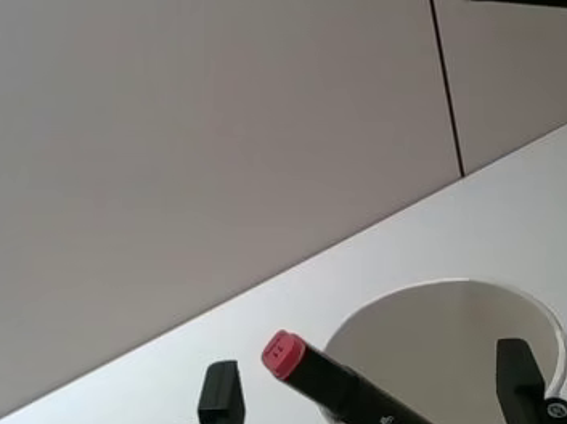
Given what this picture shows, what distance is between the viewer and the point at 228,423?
0.554 ft

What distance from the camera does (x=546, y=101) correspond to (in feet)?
1.940

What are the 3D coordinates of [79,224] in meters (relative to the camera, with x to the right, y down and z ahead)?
(-0.132, 0.007, 0.429)

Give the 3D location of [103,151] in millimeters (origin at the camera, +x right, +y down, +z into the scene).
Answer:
(-116, -40, 422)

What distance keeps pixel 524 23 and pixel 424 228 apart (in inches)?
8.57

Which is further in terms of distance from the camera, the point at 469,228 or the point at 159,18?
the point at 469,228

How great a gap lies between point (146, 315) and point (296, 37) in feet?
0.747

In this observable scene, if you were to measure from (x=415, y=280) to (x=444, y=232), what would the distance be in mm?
66

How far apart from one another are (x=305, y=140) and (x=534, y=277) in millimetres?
194

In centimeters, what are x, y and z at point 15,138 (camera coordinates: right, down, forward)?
(-16.2, -4.5, 39.7)

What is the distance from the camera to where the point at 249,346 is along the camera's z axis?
435 mm

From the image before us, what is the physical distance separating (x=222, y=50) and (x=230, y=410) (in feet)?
1.029

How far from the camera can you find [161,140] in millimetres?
437

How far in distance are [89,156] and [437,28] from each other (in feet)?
0.962

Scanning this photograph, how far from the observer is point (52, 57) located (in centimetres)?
39.1

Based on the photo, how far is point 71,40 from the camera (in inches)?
15.48

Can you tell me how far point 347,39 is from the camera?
0.476 metres

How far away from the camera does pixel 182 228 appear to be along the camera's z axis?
463 mm

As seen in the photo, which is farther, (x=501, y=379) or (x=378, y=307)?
(x=378, y=307)

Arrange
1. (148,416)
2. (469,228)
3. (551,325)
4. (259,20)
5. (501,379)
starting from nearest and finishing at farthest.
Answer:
(501,379), (551,325), (148,416), (259,20), (469,228)

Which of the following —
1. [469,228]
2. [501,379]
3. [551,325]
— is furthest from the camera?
[469,228]

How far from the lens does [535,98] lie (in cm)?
58.3
